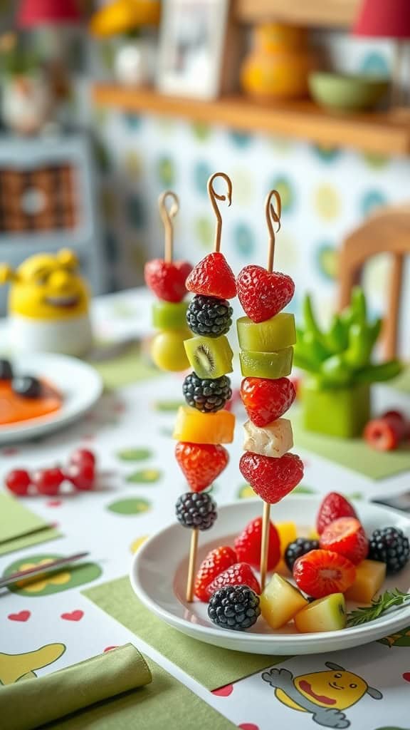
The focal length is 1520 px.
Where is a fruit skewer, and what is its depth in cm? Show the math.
Location: (205, 386)
Endpoints: (191, 599), (220, 172)
Size in the image = √((220 − 191)² + (599 − 172)²) = 428 px
True size ≈ 22.8 cm
Distance = focal length × true size / size in the image = 1520 × 22.8 / 428 = 81.0 cm
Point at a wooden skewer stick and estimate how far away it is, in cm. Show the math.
Location: (215, 248)
Endpoints: (188, 602), (221, 172)
Size in the image = √((221 − 188)² + (602 − 172)²) = 431 px
True size ≈ 22.8 cm
Distance = focal length × true size / size in the image = 1520 × 22.8 / 431 = 80.4 cm
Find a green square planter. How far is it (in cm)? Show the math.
Location: (335, 409)
Endpoints: (302, 407), (369, 412)
Size in the image = √((369 − 302)² + (412 − 407)²) = 67 px
True size ≈ 4.8 cm
Distance = focal length × true size / size in the image = 1520 × 4.8 / 67 = 108.9 cm
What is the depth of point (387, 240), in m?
1.298
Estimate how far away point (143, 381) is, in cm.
119.9
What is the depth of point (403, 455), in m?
1.046
